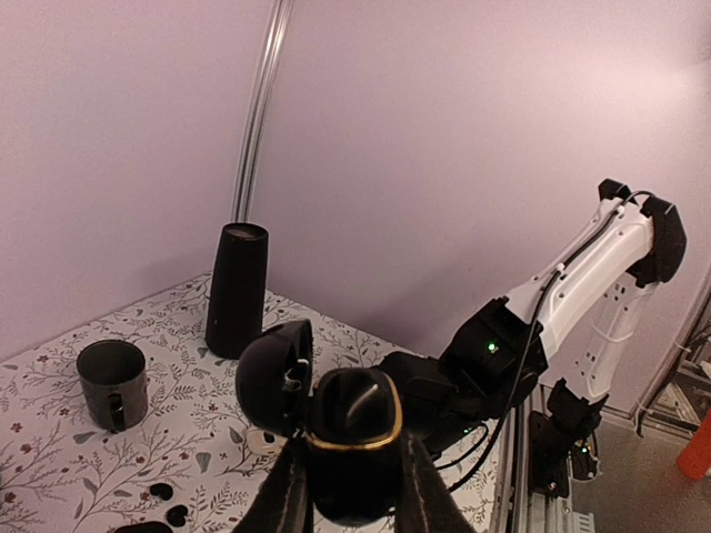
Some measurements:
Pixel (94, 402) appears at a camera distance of 36 cm.
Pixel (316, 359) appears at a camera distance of 66 cm.
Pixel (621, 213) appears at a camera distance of 32 cm.
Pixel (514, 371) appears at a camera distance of 29 cm.
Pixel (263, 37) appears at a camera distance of 73 cm.
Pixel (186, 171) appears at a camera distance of 68 cm.
